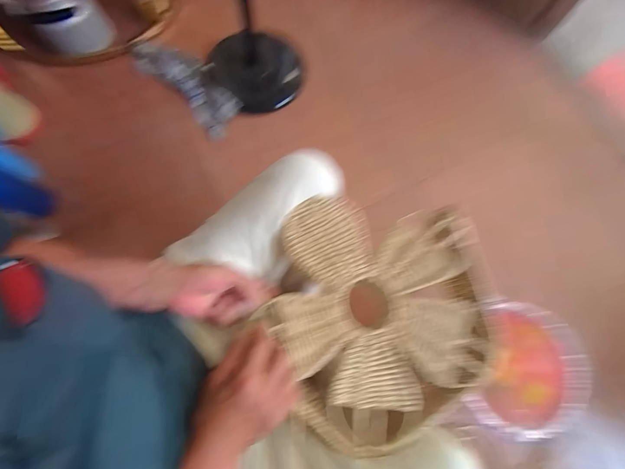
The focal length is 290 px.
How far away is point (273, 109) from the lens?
3.406 ft

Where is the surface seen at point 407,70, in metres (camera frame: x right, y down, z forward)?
(0.441, -0.764, 1.343)

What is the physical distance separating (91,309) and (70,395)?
0.079 metres

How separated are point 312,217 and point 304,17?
1.247 metres

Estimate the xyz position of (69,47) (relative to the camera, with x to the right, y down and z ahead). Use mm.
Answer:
(-822, -634, 975)

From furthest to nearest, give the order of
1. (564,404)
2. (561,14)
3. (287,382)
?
(561,14) → (564,404) → (287,382)

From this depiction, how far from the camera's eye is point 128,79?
3.368 feet

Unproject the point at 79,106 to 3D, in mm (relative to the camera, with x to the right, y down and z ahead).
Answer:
(-822, -453, 1019)

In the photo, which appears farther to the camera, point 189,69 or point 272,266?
point 189,69

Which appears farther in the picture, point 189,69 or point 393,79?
point 393,79

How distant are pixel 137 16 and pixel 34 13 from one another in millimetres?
305

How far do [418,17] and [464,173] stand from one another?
2.617ft

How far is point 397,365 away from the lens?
0.394m

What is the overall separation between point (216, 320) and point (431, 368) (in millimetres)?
304

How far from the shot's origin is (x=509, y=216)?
3.127 feet

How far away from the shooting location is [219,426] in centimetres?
31.4

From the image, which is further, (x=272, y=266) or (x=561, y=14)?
(x=561, y=14)

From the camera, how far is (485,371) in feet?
1.259

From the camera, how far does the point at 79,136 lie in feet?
3.202

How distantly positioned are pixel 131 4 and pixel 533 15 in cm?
159.7

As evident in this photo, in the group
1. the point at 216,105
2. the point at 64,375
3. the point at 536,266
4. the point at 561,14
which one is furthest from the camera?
the point at 561,14

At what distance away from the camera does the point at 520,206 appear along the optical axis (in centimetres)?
95.5

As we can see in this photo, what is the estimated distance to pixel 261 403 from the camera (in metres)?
0.323
